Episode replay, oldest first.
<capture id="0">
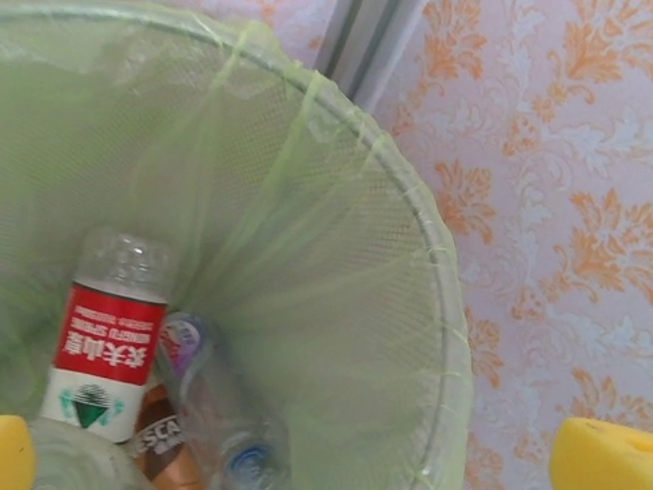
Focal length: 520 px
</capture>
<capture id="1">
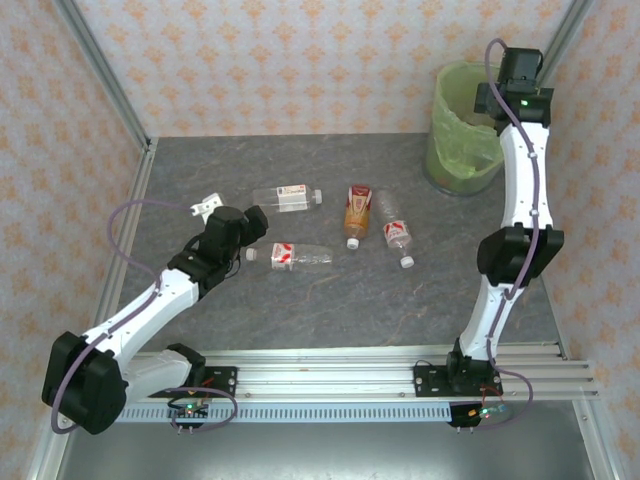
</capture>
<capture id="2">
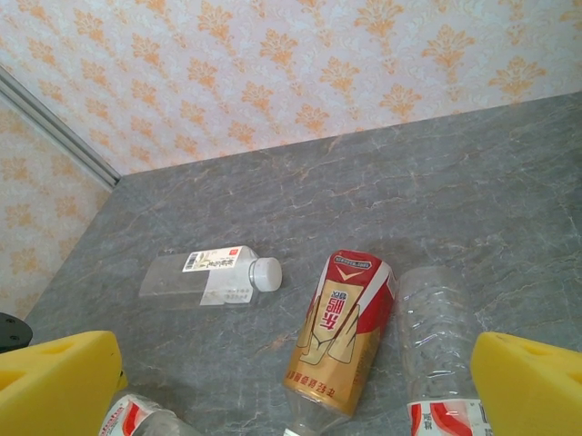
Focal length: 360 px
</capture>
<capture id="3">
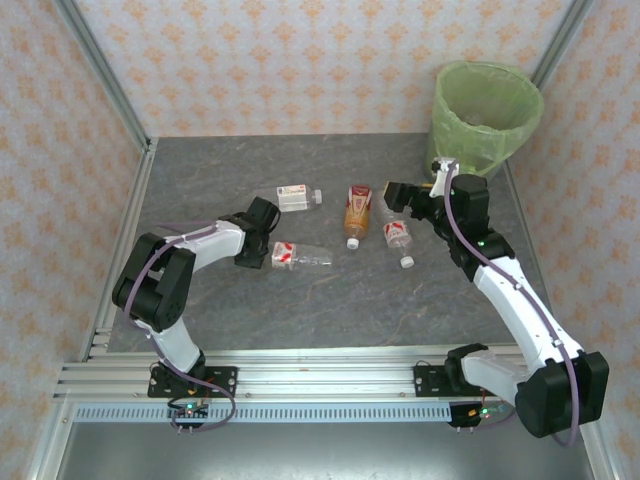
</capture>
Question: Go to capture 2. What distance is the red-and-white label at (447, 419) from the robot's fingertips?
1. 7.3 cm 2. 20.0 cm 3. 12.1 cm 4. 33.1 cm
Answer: 2. 20.0 cm

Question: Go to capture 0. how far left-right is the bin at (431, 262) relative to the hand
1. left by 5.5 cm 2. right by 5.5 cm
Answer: 2. right by 5.5 cm

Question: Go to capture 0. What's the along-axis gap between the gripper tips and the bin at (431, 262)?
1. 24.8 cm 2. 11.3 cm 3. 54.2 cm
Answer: 2. 11.3 cm

